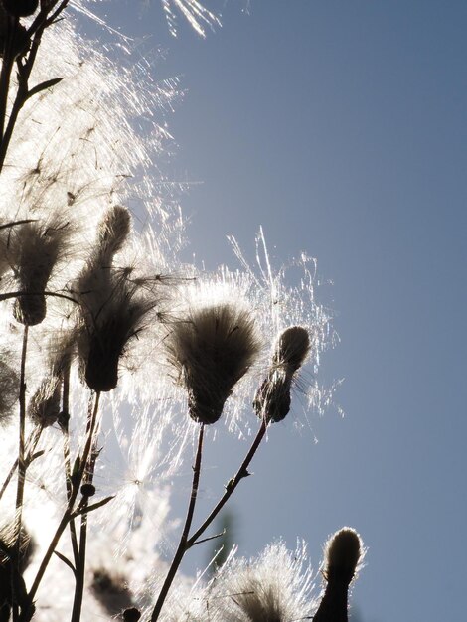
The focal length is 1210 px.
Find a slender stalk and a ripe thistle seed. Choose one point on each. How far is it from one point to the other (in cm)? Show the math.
Slender stalk: pixel (21, 439), depth ≈ 24.3 cm
Ripe thistle seed: pixel (213, 356), depth ≈ 26.4 cm
Offset across the image ≈ 4.2 cm
Depth offset = 26.4 - 24.3 = 2.1 cm
Total distance = √(offset across the image² + depth offset²) = √(4.2² + 2.1²) = 4.7 cm
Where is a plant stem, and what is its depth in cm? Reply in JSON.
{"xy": [64, 519], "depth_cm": 23.3}
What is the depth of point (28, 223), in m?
0.256
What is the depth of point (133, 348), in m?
0.267
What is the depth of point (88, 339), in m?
0.254
